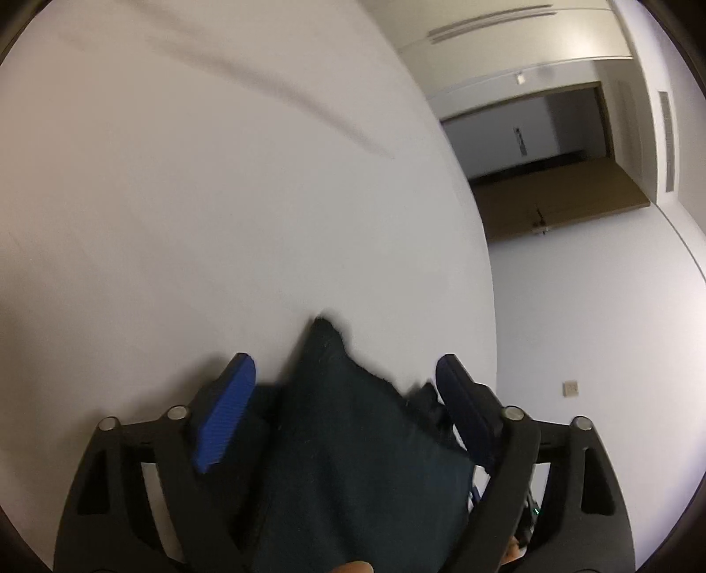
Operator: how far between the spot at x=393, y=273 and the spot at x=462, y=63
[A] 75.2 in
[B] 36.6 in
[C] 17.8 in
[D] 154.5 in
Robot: [A]
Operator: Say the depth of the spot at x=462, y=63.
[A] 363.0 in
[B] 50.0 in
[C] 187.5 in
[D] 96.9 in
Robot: [B]
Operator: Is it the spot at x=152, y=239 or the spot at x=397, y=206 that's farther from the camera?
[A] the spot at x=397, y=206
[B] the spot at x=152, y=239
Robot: [A]
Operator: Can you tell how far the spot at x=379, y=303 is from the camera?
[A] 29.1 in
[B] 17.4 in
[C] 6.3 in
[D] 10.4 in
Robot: [D]
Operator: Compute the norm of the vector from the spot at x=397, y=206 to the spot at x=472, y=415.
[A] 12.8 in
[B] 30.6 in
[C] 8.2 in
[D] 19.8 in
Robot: [A]
